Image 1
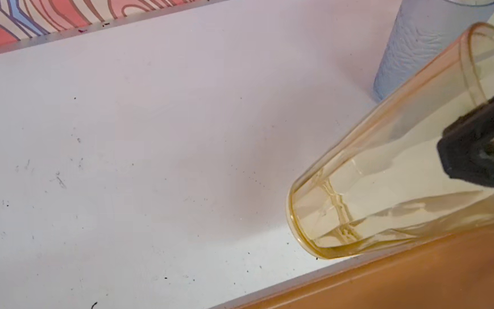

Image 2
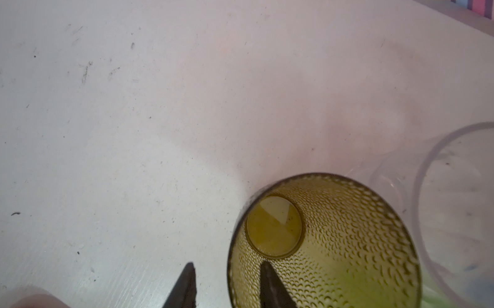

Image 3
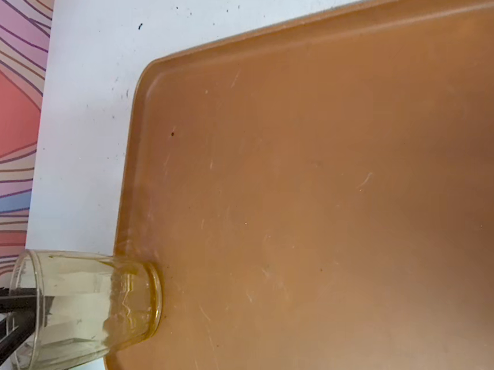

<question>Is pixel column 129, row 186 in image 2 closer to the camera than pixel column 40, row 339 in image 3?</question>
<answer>yep</answer>
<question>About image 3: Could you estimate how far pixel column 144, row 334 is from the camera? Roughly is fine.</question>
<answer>about 31 cm</answer>
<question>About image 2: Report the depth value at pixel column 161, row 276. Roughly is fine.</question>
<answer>about 17 cm</answer>
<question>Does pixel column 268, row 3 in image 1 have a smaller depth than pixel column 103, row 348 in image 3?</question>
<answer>nope</answer>
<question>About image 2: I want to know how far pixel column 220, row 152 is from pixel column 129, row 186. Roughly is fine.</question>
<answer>about 9 cm</answer>
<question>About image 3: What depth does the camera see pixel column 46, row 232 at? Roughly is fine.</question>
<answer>about 56 cm</answer>
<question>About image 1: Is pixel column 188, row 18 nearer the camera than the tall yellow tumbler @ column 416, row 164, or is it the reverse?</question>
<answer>the tall yellow tumbler @ column 416, row 164</answer>
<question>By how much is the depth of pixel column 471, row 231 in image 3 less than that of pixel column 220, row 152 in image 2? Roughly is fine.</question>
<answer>4 cm</answer>
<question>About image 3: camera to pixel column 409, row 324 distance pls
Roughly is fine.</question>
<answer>about 17 cm</answer>
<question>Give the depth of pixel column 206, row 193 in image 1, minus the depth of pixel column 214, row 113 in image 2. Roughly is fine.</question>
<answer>21 cm</answer>
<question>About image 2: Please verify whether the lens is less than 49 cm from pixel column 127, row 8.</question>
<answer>yep</answer>
